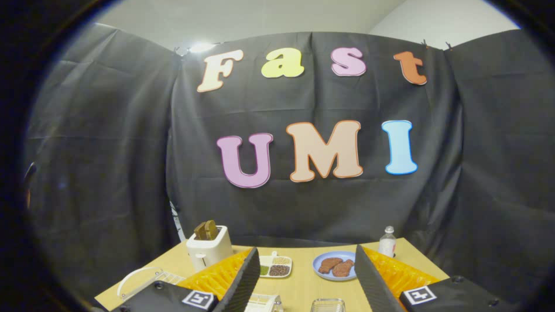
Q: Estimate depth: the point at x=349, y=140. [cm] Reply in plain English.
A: The distance from the camera to the point at x=349, y=140 is 86.7 cm.
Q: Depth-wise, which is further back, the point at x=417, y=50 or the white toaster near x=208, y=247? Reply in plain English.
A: Of the pair the point at x=417, y=50 and the white toaster near x=208, y=247, the one farther out is the point at x=417, y=50.
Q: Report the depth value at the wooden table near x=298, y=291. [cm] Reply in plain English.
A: Along the camera's viewing axis, the wooden table near x=298, y=291 is 46.1 cm out.
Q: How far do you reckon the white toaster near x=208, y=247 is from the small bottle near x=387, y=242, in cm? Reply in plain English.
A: The Euclidean distance from the white toaster near x=208, y=247 to the small bottle near x=387, y=242 measures 60.5 cm.
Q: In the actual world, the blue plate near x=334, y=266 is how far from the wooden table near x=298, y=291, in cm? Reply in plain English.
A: In the real scene, the blue plate near x=334, y=266 and the wooden table near x=298, y=291 are separated by 18.6 cm, point to point.
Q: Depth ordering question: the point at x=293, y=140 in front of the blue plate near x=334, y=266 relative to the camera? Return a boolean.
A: false
